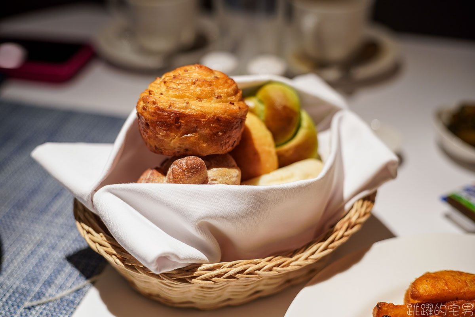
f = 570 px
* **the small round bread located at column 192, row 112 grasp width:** 7.4 cm.
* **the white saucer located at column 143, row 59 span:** 15.4 cm.
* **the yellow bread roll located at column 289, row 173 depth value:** 42.0 cm.
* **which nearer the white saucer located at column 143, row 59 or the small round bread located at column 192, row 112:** The small round bread.
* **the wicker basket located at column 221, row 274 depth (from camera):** 36.5 cm.
